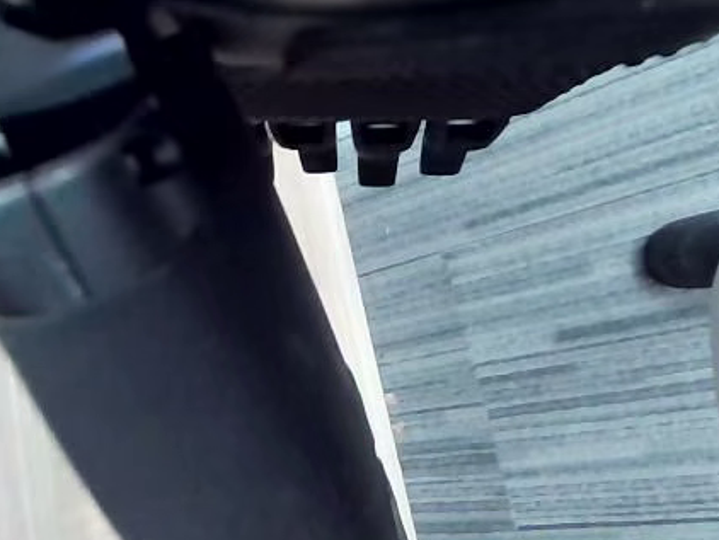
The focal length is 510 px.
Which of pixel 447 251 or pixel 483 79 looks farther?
pixel 447 251

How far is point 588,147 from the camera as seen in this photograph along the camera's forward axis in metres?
0.566

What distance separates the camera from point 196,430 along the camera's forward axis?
0.157 ft

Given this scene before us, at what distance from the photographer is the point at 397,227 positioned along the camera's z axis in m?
0.654

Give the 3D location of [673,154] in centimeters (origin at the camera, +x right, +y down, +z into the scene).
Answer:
(31.2, -11.7, 53.6)

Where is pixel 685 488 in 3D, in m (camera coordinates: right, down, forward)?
(0.317, 0.212, 0.533)

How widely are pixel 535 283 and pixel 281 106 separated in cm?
56.1

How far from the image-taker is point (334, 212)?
0.673m

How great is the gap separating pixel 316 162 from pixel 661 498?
1.880 ft

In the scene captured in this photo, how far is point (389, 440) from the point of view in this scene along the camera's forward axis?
25.58 inches

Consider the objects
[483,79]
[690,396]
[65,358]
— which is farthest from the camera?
[690,396]

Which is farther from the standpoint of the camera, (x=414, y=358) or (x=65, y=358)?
(x=414, y=358)

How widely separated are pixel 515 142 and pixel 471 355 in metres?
0.250

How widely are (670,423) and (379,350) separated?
1.024 ft

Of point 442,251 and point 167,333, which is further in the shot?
point 442,251

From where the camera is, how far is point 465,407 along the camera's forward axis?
61.9cm

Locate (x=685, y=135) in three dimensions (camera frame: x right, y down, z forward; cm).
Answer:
(32.1, -13.4, 53.2)

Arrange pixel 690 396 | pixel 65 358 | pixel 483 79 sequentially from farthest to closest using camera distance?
1. pixel 690 396
2. pixel 483 79
3. pixel 65 358

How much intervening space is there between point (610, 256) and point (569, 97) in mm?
176

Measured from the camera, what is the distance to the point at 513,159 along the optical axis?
0.597 metres

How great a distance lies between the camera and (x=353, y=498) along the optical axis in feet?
0.205

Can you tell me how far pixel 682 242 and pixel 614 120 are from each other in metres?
0.143

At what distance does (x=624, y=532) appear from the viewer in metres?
0.555
